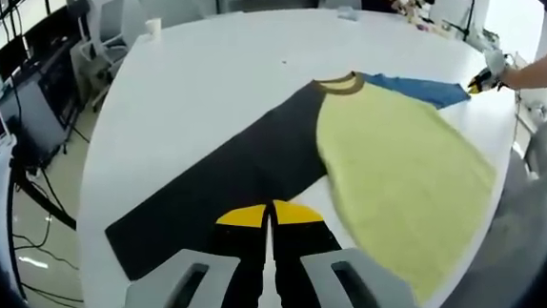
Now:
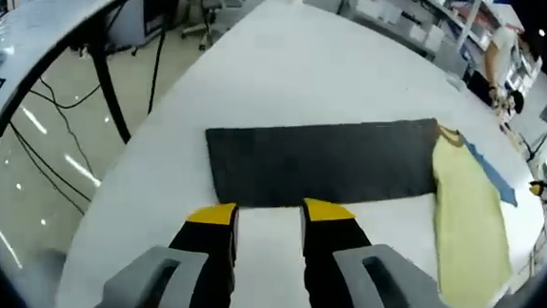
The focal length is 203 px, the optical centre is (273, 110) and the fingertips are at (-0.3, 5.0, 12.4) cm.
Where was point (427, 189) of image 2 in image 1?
[318, 174]
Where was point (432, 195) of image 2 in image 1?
[325, 177]
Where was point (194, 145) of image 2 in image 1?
[105, 247]
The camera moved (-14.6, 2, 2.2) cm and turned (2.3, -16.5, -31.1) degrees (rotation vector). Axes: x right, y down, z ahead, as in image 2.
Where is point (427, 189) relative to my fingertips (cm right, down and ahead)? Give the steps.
In image 1: (318, 174)
Lens distortion: too large to triangulate
Depth by eye ≈ 21.1 cm
Right of the camera ≈ 21.9 cm
Down from the camera ≈ 11.3 cm
From the fingertips = (right, down, depth) - fingertips = (21.9, 11.3, 21.1) - (-0.3, 5.0, 12.4) = (22.2, 6.3, 8.7) cm
Between the fingers? no
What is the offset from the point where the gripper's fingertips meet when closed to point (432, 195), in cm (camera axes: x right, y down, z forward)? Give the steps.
In image 1: (325, 177)
Lens distortion: too large to triangulate
Depth by eye ≈ 20.7 cm
Right of the camera ≈ 22.9 cm
Down from the camera ≈ 12.3 cm
From the fingertips = (right, down, depth) - fingertips = (22.9, 12.3, 20.7) - (-0.3, 5.0, 12.4) = (23.2, 7.3, 8.3) cm
Between the fingers? no
